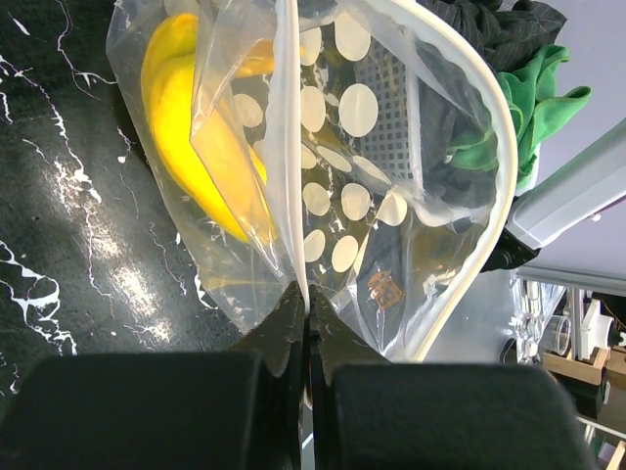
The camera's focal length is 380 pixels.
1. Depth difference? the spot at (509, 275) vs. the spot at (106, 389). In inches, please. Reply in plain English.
How much farther the spot at (509, 275) is than the spot at (106, 389) from the camera: 32 inches.
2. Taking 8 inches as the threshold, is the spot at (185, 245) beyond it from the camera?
Yes.
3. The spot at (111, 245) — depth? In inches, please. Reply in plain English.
Measured from the camera, the spot at (111, 245) is 11 inches away.
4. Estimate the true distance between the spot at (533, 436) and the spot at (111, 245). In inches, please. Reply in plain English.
The straight-line distance between the spot at (533, 436) and the spot at (111, 245) is 12 inches.
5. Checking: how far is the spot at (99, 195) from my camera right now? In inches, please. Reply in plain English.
The distance from the camera to the spot at (99, 195) comes out to 11 inches.
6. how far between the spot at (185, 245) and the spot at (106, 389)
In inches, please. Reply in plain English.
A string stretched from the spot at (185, 245) to the spot at (106, 389) would measure 12 inches.
